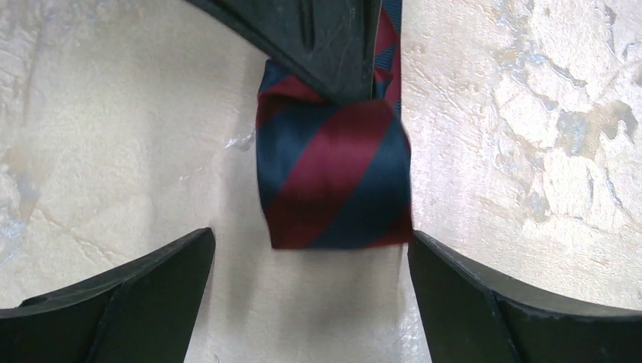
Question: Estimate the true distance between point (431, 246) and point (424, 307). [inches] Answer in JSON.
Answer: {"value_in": 1.0}

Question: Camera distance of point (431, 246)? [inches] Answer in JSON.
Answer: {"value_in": 4.7}

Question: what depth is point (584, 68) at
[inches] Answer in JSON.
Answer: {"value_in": 6.9}

